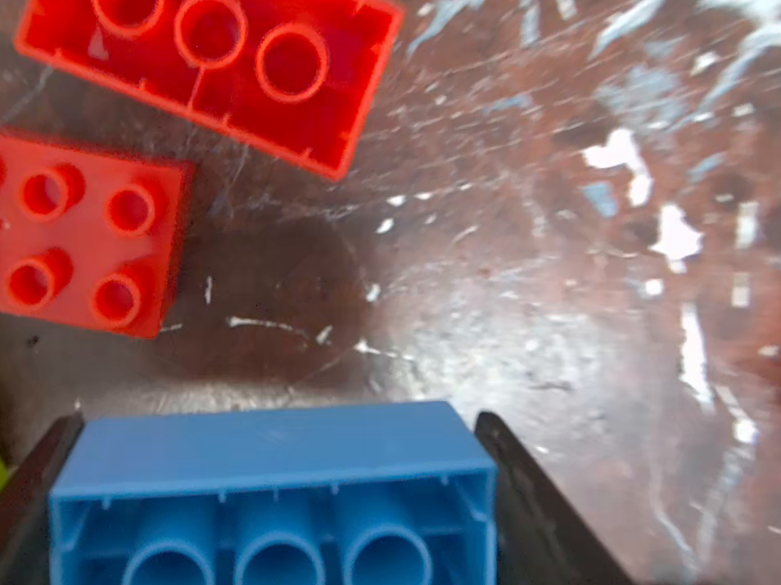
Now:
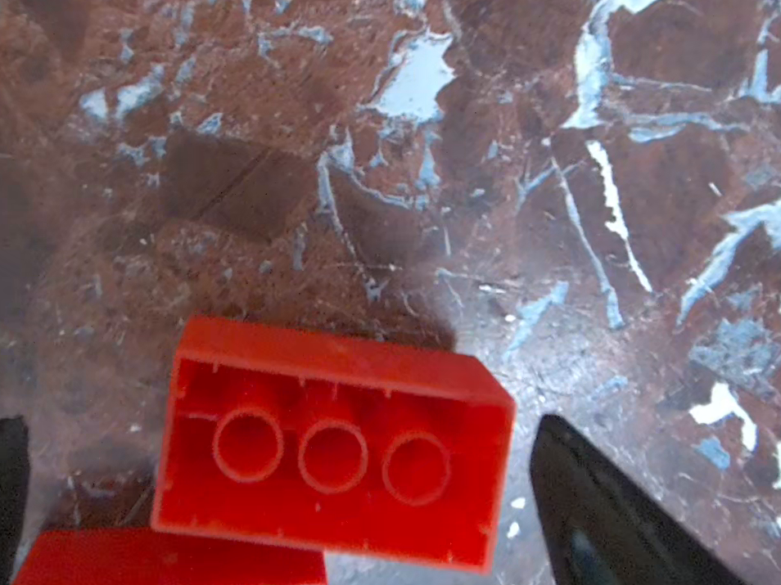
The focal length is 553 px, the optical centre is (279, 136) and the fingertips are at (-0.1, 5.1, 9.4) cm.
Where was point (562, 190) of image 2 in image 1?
out of view
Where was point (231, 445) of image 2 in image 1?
out of view
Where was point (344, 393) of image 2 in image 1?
out of view
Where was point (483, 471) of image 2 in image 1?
[355, 81]
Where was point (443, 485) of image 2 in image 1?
[314, 88]
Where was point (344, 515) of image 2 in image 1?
[211, 88]
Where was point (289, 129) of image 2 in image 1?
out of view
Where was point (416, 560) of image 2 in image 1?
[272, 147]
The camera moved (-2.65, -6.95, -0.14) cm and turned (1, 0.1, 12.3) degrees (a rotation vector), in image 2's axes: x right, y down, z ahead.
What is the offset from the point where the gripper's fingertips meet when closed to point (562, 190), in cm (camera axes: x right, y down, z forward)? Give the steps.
In image 1: out of view, so can't triangulate
Estimated depth ≈ 12.5 cm
Right of the camera = (x − centre x) × depth / focal length = (562 − 279) × 12.5 / 553 = 6.4 cm
Down from the camera = (y − centre y) × depth / focal length = (190 − 136) × 12.5 / 553 = 1.2 cm
From the fingertips = (right, down, depth) − fingertips = (6.4, 1.2, 12.5) − (-0.1, 5.1, 9.4) = (6.5, -3.9, 3.1) cm
Between the fingers? no
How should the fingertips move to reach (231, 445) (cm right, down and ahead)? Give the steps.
In image 1: out of view, so can't triangulate
Estimated depth ≈ 10.6 cm
Right of the camera ≈ -0.9 cm
Down from the camera ≈ 5.5 cm
From the fingertips = (right, down, depth) − fingertips = (-0.9, 5.5, 10.6) − (-0.1, 5.1, 9.4) = (-0.8, 0.4, 1.2) cm
Between the fingers? maybe
